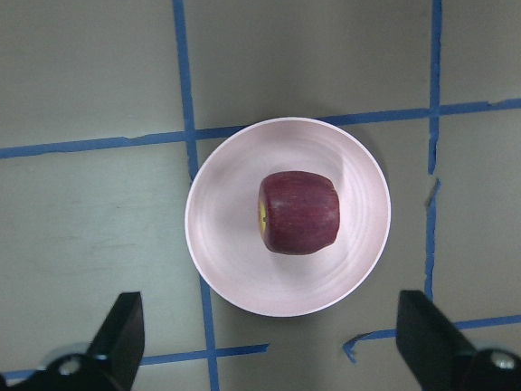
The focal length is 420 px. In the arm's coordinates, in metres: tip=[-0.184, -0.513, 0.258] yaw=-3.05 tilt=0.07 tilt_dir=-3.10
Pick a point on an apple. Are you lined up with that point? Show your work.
Apple: at (298, 205)
Spot straight below the gripper: (237, 182)
Gap right in the picture: about 0.048 m
Gap up in the picture: about -0.007 m
Picture right, in the arm's axes = (cos(yaw), sin(yaw)) = (cos(-3.05), sin(-3.05)) = (-0.996, -0.091)
Picture up, in the arm's axes = (-sin(yaw), cos(yaw)) = (0.091, -0.996)
Move = gap right * picture right + gap up * picture up = 0.048 * (-0.996, -0.091) + (-0.007) * (0.091, -0.996) = (-0.048, 0.003) m
Target = tip + move = (-0.184, -0.513) + (-0.048, 0.003) = (-0.232, -0.510) m
Distance to move = sqrt((-0.048)^2 + 0.003^2) = 0.048 m
Lined up (within 0.02 m)? 0.048 >= 0.02, so no
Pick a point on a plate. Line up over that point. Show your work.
Plate: at (262, 281)
Spot straight below the gripper: (237, 182)
Gap right in the picture: about 0.024 m
Gap up in the picture: about -0.106 m
Picture right, in the arm's axes = (cos(yaw), sin(yaw)) = (cos(-3.05), sin(-3.05)) = (-0.996, -0.091)
Picture up, in the arm's axes = (-sin(yaw), cos(yaw)) = (0.091, -0.996)
Move = gap right * picture right + gap up * picture up = 0.024 * (-0.996, -0.091) + (-0.106) * (0.091, -0.996) = (-0.034, 0.103) m
Target = tip + move = (-0.184, -0.513) + (-0.034, 0.103) = (-0.218, -0.410) m
Distance to move = sqrt((-0.034)^2 + 0.103^2) = 0.108 m
Already lined up (within 0.02 m)? 0.108 >= 0.02, so no
